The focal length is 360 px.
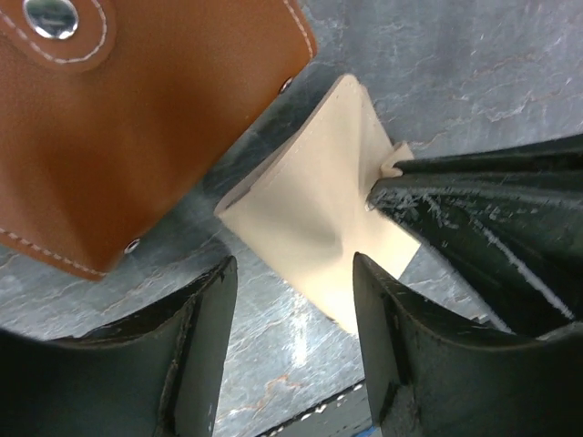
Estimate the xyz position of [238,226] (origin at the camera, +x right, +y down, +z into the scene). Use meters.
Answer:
(-0.022, 0.002, 0.133)

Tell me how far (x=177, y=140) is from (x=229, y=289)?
0.061 meters

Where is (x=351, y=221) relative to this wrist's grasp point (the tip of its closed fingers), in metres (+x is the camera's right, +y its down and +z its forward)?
(0.026, -0.019, 0.011)

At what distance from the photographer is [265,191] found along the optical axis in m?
0.130

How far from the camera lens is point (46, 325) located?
12.1 centimetres

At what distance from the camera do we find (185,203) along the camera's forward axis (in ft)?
0.426

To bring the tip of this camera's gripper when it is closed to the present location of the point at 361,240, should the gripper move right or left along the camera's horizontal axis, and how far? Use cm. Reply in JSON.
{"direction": "right", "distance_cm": 3.2}

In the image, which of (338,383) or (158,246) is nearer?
(158,246)

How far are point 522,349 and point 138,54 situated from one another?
3.95 inches

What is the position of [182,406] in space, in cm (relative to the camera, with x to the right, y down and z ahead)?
(-2.7, 4.4, 8.2)

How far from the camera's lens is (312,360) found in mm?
209

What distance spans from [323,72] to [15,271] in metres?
0.126

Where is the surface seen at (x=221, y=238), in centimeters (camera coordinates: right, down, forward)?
(-3.0, 0.7, 14.4)

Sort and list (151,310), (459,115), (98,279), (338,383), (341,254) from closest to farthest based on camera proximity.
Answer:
(151,310), (98,279), (341,254), (459,115), (338,383)

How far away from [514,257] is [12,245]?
151mm

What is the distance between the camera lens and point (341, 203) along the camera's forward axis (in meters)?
0.152

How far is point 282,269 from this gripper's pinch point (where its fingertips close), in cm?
0.5

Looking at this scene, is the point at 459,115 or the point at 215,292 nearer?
the point at 215,292

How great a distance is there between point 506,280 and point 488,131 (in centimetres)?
11.9

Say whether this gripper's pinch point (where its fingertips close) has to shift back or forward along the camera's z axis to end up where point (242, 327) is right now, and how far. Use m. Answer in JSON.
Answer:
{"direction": "forward", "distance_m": 0.020}

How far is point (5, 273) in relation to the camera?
108 millimetres

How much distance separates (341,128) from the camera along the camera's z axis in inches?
5.46

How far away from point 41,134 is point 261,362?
146mm

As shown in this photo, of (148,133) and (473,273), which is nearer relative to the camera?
(148,133)

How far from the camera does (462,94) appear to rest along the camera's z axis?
0.612ft

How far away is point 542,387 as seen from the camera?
4.0 cm

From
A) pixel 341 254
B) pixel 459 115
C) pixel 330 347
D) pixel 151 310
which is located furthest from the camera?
pixel 330 347
